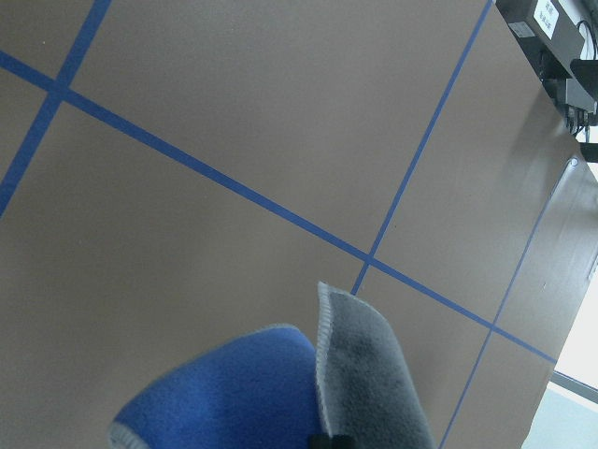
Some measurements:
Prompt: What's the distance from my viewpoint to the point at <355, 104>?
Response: 495 mm

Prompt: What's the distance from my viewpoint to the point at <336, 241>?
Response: 525 mm

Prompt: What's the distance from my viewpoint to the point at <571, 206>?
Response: 922 mm

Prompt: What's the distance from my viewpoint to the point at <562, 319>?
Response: 1041 mm

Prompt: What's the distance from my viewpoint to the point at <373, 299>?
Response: 591 mm

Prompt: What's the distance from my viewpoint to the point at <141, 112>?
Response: 357 mm

